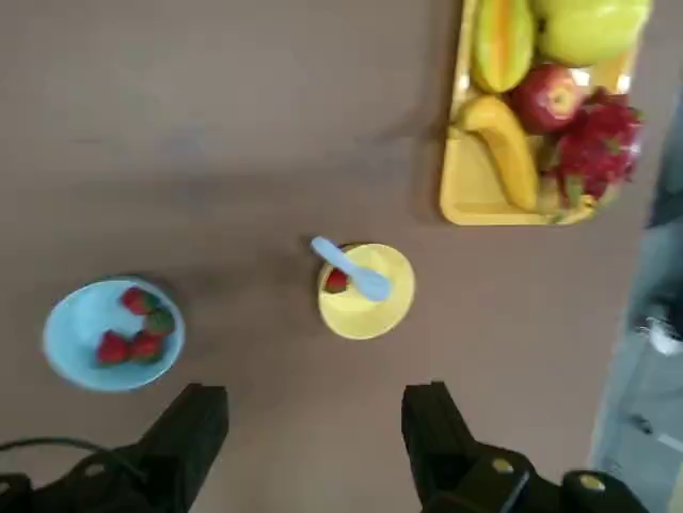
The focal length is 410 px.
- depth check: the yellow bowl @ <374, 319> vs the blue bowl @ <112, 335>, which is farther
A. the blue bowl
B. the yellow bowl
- B
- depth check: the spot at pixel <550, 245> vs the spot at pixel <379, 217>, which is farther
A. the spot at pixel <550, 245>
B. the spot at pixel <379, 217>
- A
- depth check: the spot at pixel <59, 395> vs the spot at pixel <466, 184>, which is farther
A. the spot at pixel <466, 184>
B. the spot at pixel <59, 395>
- A
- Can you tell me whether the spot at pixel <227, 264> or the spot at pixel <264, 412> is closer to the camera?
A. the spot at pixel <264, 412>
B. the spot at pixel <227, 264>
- B
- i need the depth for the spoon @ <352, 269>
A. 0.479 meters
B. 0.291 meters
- A
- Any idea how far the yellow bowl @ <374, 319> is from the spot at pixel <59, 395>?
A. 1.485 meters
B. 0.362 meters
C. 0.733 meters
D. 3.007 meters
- B
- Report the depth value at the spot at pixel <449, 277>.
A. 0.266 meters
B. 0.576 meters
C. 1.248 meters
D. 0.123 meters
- B
